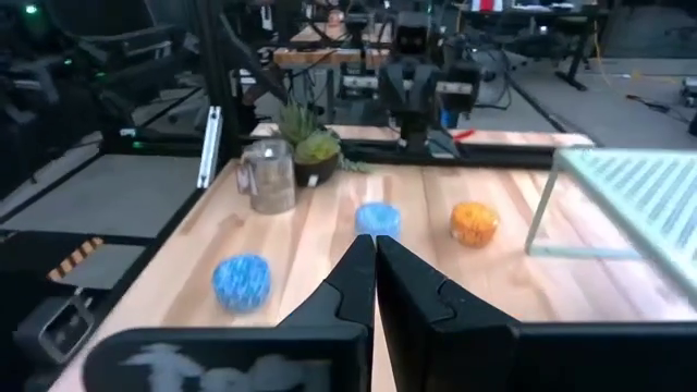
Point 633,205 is 15.2 centimeters above the table.
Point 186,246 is 0.0 centimeters above the table.
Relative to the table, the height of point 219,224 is 0.0 centimeters.
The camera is 32.4 centimeters above the table.
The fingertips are 24.9 centimeters off the table.
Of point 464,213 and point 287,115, point 287,115 is higher.
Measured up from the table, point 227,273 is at 4.1 centimeters.
